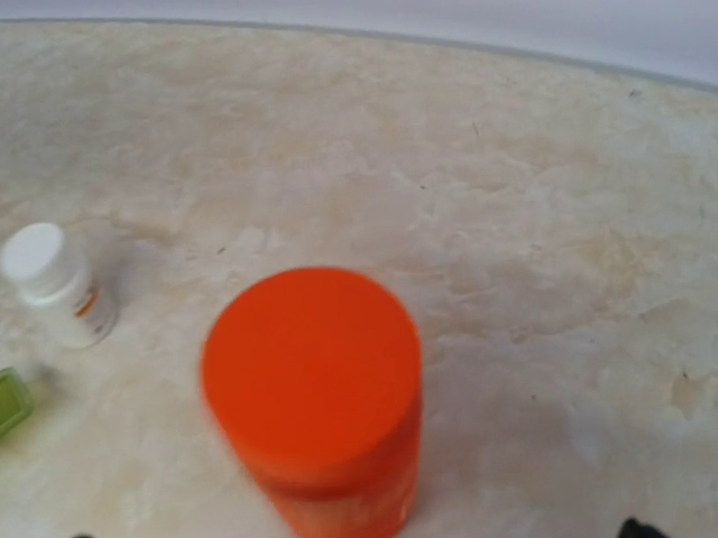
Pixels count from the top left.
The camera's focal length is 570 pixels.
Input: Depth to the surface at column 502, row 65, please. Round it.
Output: It's about 38 centimeters away.
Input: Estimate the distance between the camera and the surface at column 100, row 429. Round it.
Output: It's roughly 23 centimeters from the lens.
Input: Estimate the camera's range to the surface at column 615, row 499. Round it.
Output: Its depth is about 20 centimeters.
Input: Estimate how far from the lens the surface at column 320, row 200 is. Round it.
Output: That's 31 centimeters.
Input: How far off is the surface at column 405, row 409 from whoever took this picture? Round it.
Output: 12 centimeters.
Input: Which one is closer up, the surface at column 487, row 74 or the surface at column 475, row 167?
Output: That would be the surface at column 475, row 167.
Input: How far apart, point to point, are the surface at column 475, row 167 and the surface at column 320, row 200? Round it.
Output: About 9 centimeters apart.
